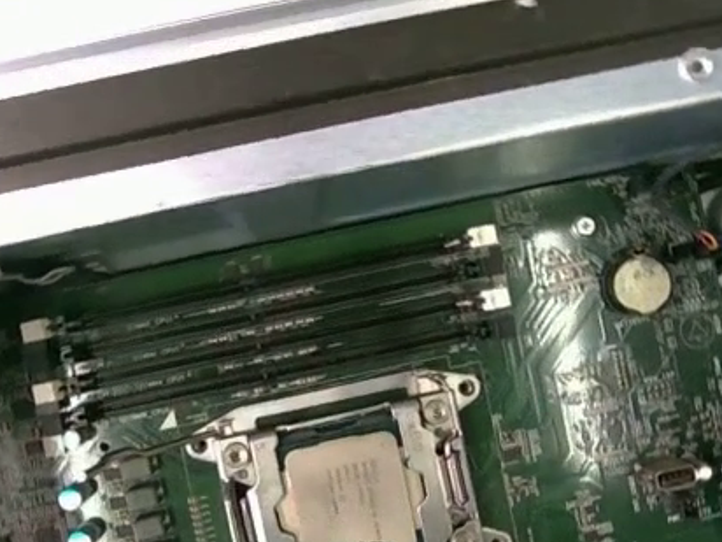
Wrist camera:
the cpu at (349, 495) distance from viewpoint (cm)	22.9
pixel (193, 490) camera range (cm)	23.3
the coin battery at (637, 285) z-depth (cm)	24.3
